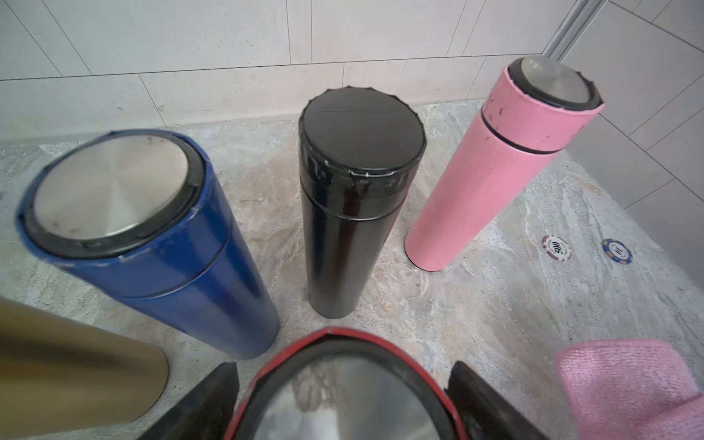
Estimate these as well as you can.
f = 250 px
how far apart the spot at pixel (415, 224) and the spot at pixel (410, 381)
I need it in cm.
Roughly 25.0 centimetres in a straight line.
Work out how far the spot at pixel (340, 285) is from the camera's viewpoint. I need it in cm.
Roughly 20.2 centimetres from the viewpoint.
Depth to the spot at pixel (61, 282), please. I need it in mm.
Maybe 282 millimetres.
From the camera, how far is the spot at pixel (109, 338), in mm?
Roughly 185 millimetres from the viewpoint.
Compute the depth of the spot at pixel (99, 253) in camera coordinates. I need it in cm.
Estimated at 7.9 centimetres.
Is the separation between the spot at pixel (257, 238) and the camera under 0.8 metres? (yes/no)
yes
